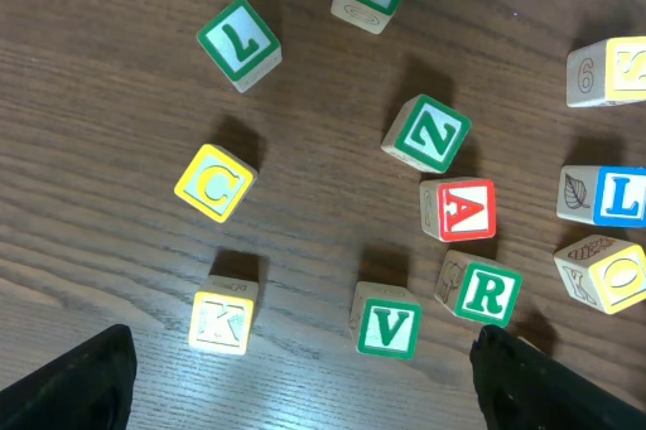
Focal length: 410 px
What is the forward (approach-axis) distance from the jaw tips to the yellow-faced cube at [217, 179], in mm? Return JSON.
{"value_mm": 115}
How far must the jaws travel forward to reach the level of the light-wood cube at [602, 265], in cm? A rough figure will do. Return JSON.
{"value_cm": 10}
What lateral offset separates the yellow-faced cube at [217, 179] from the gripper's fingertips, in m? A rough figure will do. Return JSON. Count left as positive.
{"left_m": 0.04}
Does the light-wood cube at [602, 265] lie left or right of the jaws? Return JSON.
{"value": "right"}
